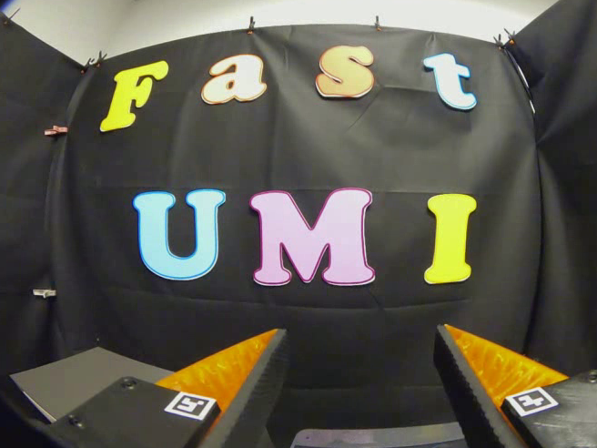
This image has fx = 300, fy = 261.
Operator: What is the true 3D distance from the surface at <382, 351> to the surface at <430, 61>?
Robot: 1110 millimetres.
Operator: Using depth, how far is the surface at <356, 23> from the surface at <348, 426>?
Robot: 1656 millimetres.
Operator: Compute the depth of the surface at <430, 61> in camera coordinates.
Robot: 816 millimetres.
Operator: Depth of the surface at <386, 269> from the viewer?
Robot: 799 millimetres.
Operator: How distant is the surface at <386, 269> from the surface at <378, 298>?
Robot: 96 millimetres.
